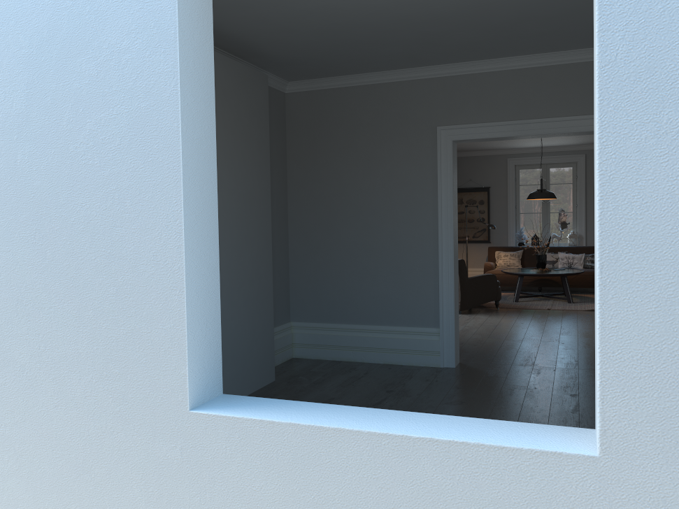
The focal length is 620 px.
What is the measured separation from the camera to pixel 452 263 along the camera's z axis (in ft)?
18.5

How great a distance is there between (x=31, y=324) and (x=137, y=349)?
0.45 metres

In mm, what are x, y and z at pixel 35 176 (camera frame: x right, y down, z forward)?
(-1046, -268, 2118)

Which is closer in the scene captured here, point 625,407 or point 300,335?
point 625,407

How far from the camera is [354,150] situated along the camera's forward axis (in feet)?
19.5

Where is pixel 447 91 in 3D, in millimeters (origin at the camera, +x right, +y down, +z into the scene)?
(980, -1477, 5597)

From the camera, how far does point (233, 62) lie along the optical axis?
4681mm

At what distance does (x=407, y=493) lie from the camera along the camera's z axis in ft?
5.59

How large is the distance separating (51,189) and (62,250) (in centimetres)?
21

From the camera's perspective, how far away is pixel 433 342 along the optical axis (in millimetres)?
5728

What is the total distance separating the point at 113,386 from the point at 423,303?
4.04 m

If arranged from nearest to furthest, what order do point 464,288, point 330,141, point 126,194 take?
1. point 126,194
2. point 330,141
3. point 464,288

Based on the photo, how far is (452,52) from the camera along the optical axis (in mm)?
5114

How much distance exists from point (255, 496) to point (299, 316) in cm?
437

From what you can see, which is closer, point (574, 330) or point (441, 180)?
point (441, 180)

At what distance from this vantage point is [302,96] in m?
6.10

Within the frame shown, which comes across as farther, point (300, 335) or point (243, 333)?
point (300, 335)

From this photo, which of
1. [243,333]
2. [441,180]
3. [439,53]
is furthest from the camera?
[441,180]

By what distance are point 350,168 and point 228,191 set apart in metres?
1.68

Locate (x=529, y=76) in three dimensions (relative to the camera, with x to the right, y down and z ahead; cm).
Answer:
(164, -154, 534)

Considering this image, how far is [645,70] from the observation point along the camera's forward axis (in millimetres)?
1442

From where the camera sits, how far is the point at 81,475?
2.11m

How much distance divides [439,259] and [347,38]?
2.12 m
